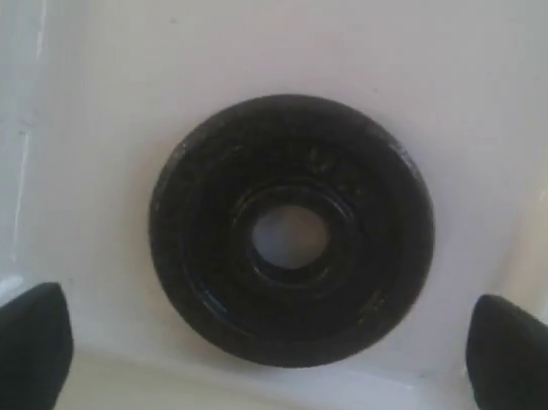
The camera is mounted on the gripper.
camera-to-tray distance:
168 millimeters
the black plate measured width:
94 millimeters
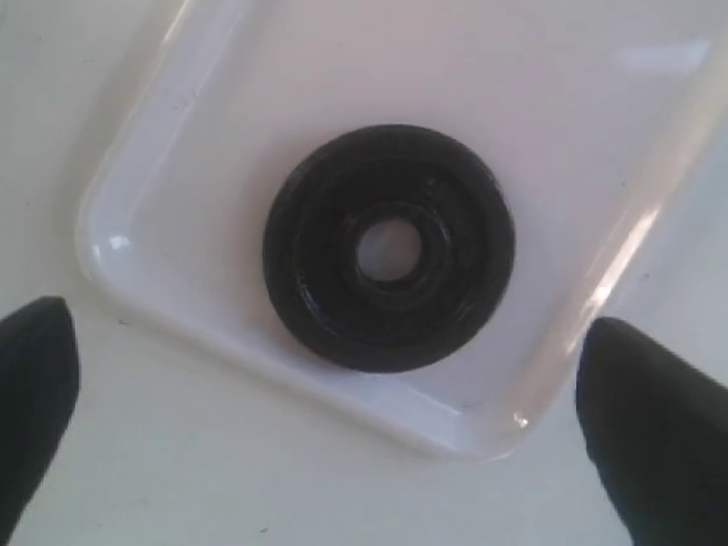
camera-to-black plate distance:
231 millimeters
